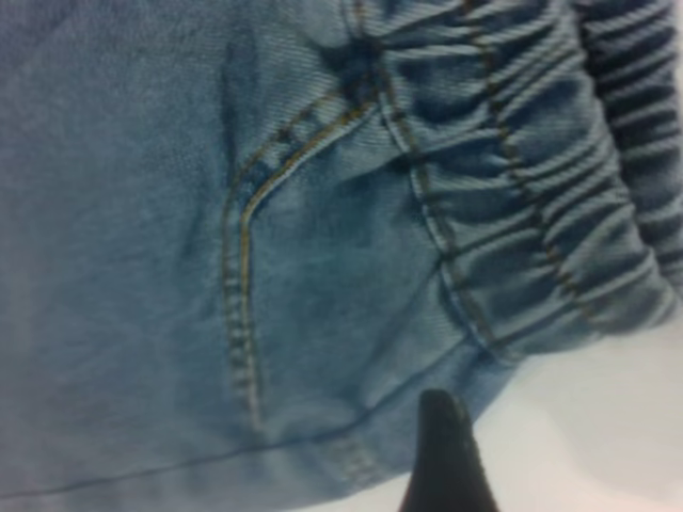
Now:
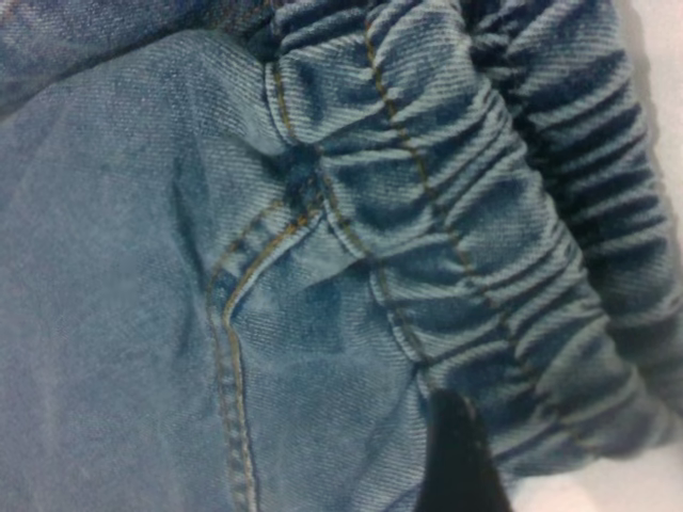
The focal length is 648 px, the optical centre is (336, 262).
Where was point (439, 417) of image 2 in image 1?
on the gripper
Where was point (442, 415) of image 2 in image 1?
on the gripper
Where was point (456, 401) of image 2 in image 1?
on the gripper
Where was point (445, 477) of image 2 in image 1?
on the gripper
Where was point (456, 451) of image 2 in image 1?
on the gripper
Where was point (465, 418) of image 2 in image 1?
on the gripper
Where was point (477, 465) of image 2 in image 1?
on the gripper
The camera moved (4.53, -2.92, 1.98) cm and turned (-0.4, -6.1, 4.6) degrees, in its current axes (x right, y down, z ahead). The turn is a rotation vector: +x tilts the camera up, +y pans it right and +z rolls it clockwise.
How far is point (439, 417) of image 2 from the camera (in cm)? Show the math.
Match in image 1: it moves with the camera, so can't triangulate
Estimated depth ≈ 11.2 cm
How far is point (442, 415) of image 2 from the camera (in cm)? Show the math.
Match in image 1: it moves with the camera, so can't triangulate
Estimated depth ≈ 11.3 cm
